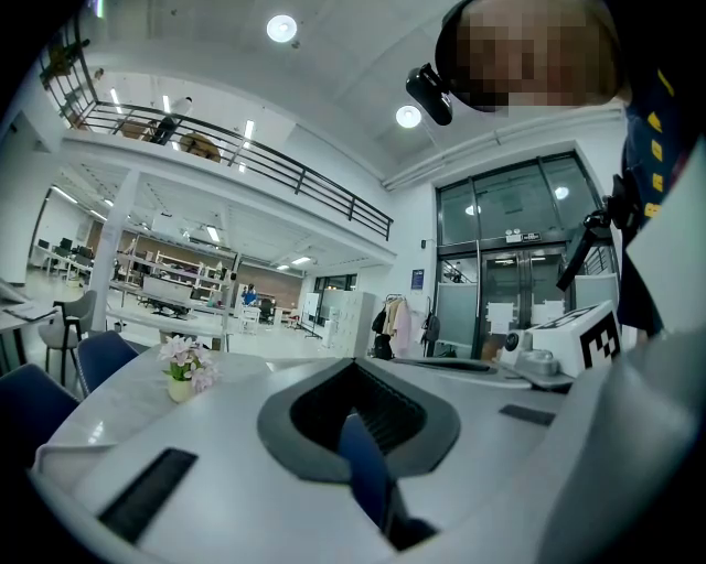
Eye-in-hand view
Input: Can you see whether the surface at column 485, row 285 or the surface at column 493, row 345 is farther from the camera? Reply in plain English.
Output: The surface at column 485, row 285, it's more distant.
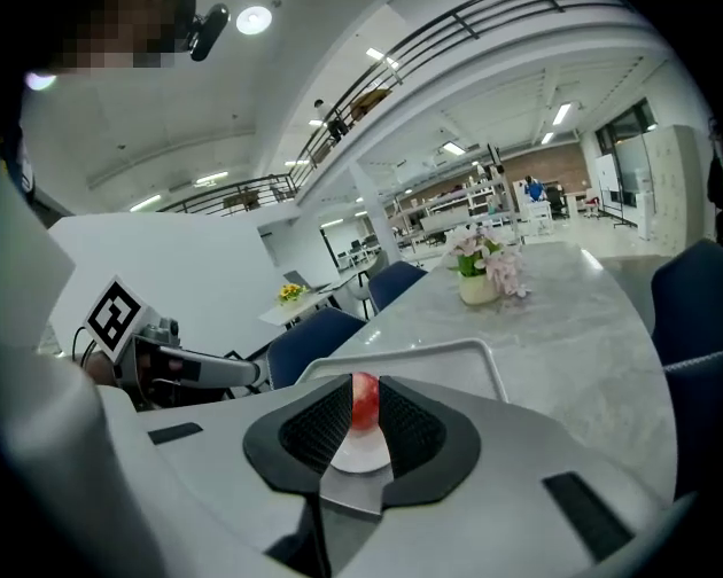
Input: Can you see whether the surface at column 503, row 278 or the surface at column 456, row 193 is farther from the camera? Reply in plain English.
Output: The surface at column 456, row 193, it's more distant.
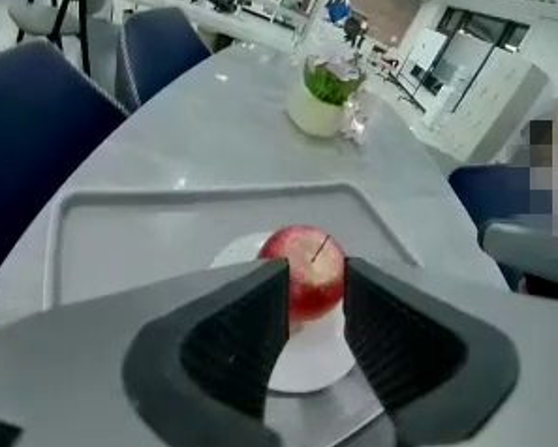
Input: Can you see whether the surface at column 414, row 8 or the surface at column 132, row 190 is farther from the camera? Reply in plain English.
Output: The surface at column 414, row 8, it's more distant.
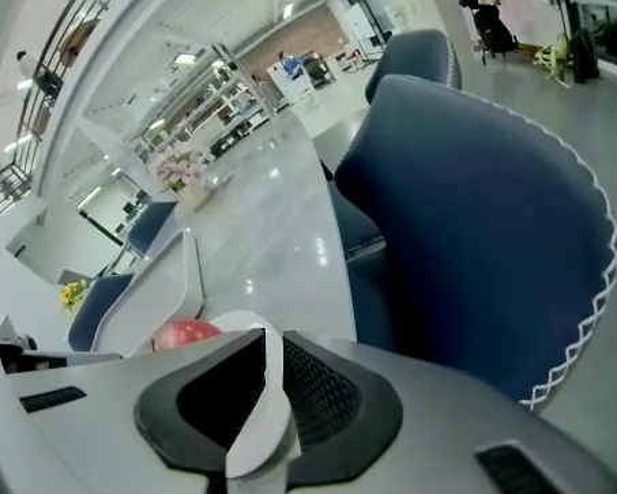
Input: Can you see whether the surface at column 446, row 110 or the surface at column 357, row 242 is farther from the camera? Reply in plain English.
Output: The surface at column 357, row 242, it's more distant.
